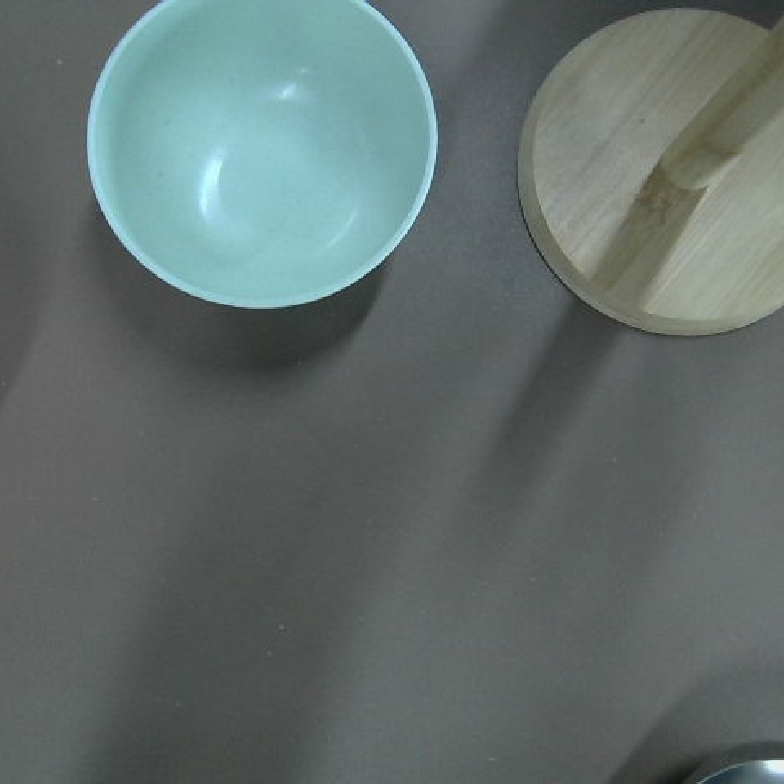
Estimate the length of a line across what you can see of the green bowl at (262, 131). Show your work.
Actual span ≈ 13.4 cm
Opposite edges: (89, 153), (435, 153)
Apparent span = 435 - 89 = 346 px
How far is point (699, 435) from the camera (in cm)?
33.8
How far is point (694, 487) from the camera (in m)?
0.336
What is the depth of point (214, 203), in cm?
33.7
